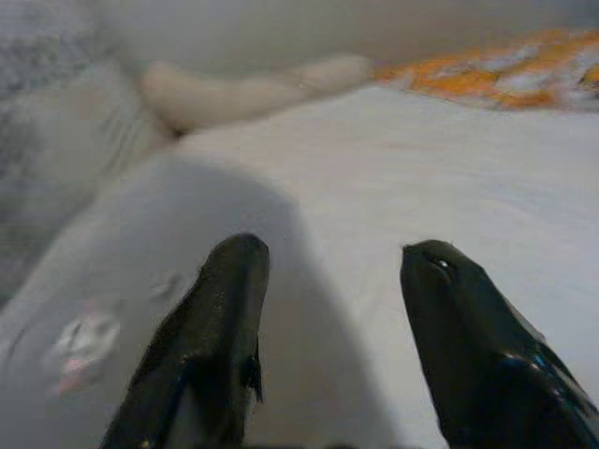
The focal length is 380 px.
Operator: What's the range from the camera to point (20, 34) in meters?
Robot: Roughly 0.54 meters
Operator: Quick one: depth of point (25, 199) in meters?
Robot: Roughly 0.39 meters
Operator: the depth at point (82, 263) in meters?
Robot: Roughly 0.24 meters
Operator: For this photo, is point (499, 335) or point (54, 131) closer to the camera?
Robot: Point (499, 335)
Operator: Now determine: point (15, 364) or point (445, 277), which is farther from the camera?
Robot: Point (15, 364)
